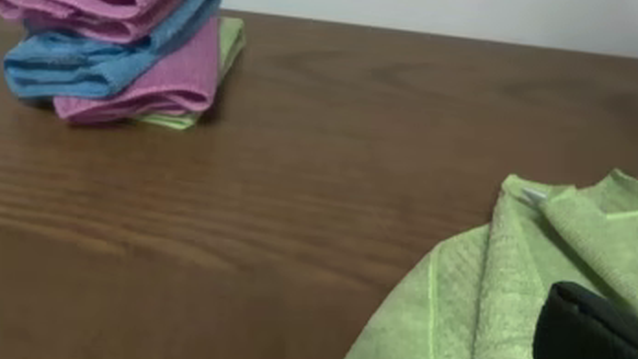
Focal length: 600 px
Q: From this vantage point, how far off is the purple soft cloth near <173, 89>?
A: 40.8 cm
Q: What lateral offset do the fingertips have to make up to be aligned with the purple soft cloth near <173, 89>?
A: left 5.7 cm
Q: How far is it, along the gripper's heading, from the fingertips to the light-blue soft cloth near <63, 63>?
A: 30.4 cm
Q: Checking alignment with the light-blue soft cloth near <63, 63>: does the arm go left or right?
A: left
